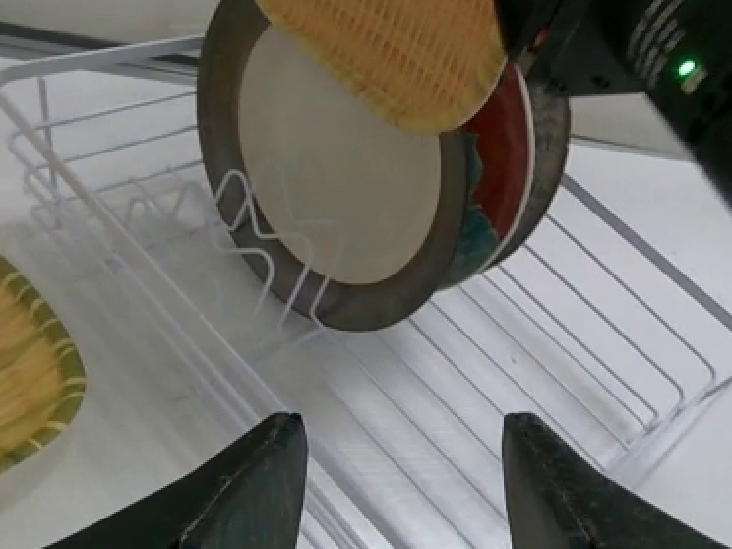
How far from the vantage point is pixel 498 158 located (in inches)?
17.61

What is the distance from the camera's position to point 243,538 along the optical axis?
10.1 centimetres

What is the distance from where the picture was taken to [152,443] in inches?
17.44

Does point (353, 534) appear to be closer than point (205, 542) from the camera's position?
No

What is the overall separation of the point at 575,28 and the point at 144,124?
0.468 m

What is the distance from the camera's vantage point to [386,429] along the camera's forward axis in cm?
49.4

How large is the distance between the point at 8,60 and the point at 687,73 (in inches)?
22.87

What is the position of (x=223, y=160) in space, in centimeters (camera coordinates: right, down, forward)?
(-9.5, -7.6, 53.9)

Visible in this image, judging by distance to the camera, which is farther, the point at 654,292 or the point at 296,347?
the point at 654,292

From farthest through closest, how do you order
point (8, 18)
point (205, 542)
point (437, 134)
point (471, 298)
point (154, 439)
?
1. point (8, 18)
2. point (471, 298)
3. point (154, 439)
4. point (437, 134)
5. point (205, 542)

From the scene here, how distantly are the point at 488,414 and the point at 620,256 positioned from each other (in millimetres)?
266

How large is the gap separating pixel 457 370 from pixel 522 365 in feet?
0.188

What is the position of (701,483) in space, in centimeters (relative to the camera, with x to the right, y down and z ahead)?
(24.8, 15.4, 53.9)

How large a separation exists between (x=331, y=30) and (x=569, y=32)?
0.175m

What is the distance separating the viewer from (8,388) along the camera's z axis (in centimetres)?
42.5

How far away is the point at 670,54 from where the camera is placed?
8.70 inches

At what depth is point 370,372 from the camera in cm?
52.6

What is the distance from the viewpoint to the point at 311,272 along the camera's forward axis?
51.6 centimetres

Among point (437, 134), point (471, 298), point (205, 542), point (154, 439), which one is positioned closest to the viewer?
point (205, 542)

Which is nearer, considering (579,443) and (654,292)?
(579,443)

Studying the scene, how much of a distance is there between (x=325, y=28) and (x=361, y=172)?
92 millimetres

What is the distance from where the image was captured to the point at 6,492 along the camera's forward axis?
40.0cm

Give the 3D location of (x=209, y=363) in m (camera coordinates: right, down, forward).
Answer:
(-0.096, 0.055, 0.482)
